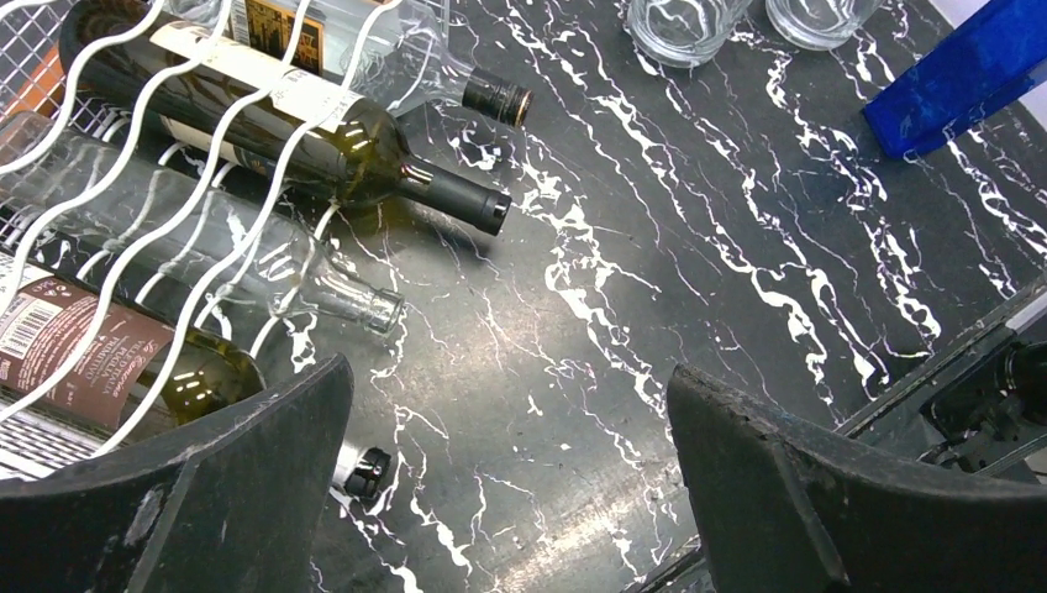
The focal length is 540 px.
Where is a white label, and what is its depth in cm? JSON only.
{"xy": [306, 95], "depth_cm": 32.6}
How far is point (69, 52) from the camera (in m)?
0.324
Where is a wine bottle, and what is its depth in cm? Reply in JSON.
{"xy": [412, 73], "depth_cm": 37.2}
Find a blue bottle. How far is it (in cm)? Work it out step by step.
Location: (983, 67)
Opposite edges: (939, 44), (995, 111)
Apparent size = sqrt((995 - 939)^2 + (111 - 44)^2) = 87 px
Real size ≈ 7.0 cm
Depth = focal length * real size / apparent size = 540 * 7.0 / 87 = 43.4 cm
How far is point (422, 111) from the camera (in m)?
0.431
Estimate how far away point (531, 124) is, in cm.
44.2
